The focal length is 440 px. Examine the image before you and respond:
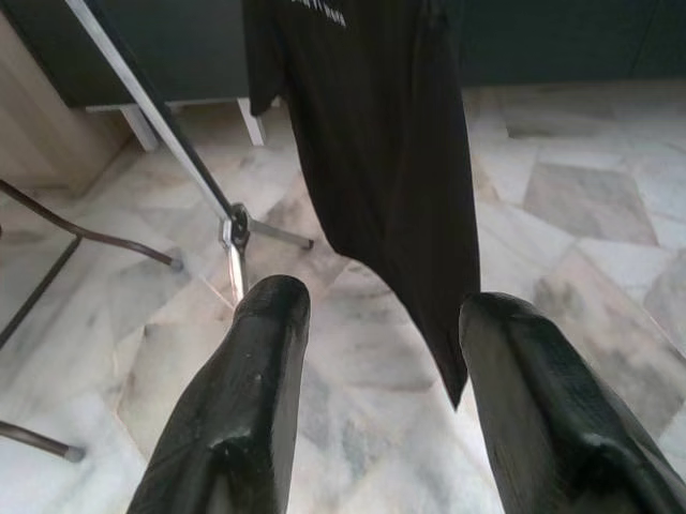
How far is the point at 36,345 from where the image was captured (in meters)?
1.003

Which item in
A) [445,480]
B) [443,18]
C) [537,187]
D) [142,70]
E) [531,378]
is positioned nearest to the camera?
[531,378]

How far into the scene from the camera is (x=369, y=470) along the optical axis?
2.405 feet

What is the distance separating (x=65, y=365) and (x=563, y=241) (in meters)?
1.150

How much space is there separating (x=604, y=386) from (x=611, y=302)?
963 mm

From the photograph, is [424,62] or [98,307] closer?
[424,62]

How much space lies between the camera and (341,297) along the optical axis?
0.983 meters

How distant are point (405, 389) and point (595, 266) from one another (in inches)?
19.81

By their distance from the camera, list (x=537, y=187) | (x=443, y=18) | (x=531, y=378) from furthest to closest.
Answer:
1. (x=537, y=187)
2. (x=443, y=18)
3. (x=531, y=378)

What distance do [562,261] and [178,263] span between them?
2.998ft

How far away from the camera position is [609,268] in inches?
36.95

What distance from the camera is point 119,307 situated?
104.3cm

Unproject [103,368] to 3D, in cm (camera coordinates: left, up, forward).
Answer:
(52.9, -23.9, 93.4)

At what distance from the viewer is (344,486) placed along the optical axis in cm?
72.2

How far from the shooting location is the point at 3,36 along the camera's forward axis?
112.4 cm

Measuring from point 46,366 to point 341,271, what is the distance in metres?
0.687

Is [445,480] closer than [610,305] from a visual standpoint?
Yes

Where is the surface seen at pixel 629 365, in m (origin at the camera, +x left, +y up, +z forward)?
(-0.514, -0.197, 0.797)

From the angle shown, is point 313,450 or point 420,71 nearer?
point 420,71

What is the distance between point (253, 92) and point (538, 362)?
64.8cm

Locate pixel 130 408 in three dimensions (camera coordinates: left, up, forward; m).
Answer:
(0.435, -0.300, 0.863)

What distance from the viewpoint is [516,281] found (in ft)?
3.114

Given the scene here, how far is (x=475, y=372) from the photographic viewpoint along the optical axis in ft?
0.305
